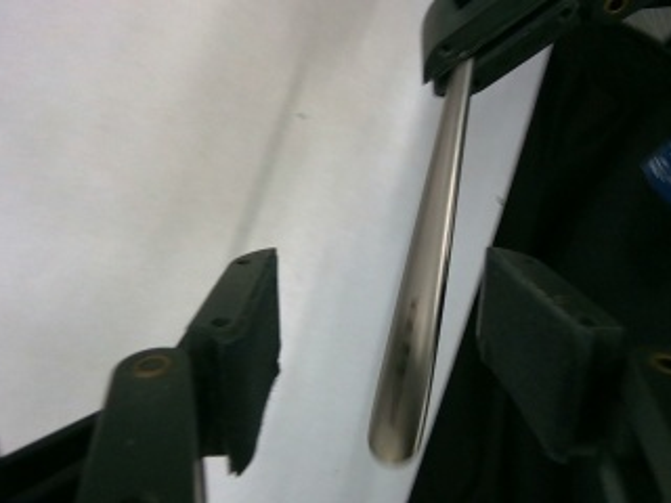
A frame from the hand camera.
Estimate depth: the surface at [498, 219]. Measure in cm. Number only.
20.5
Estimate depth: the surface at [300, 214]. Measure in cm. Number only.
19.0
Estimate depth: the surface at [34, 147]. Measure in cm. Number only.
17.1
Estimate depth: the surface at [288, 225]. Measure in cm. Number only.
18.9
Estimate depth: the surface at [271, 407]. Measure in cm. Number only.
18.8
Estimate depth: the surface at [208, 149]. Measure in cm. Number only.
18.3
